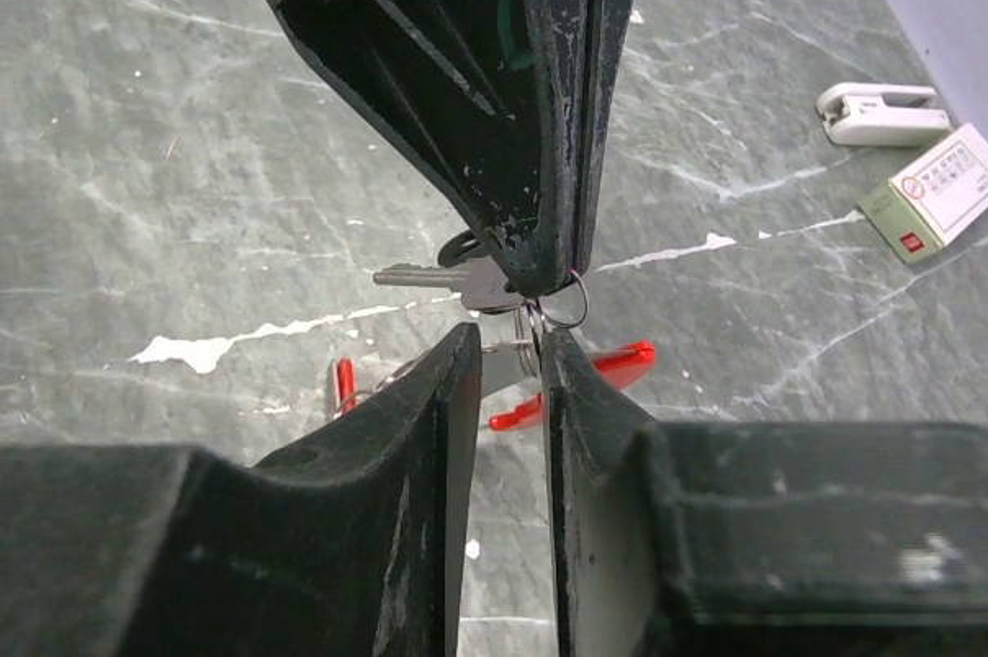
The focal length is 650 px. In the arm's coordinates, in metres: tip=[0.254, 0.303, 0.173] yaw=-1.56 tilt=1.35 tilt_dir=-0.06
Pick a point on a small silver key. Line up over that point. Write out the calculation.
Small silver key: pixel (481, 281)
Where the gripper would land: (522, 332)
Error right in the image: about -0.005 m
Error up in the image: about 0.023 m
Image right, in the arm's axes = (cos(yaw), sin(yaw)) = (cos(-1.56), sin(-1.56)) = (0.011, -1.000)
Image up, in the arm's axes = (-sin(yaw), cos(yaw)) = (1.000, 0.011)
Move = error right * image right + error up * image up = -0.005 * (0.011, -1.000) + 0.023 * (1.000, 0.011) = (0.023, 0.005) m
New position = tip + move = (0.254, 0.303) + (0.023, 0.005) = (0.277, 0.308) m
Length of the move = sqrt(0.023^2 + 0.005^2) = 0.024 m
Lined up already (within 0.02 m)? 0.024 >= 0.02, so no
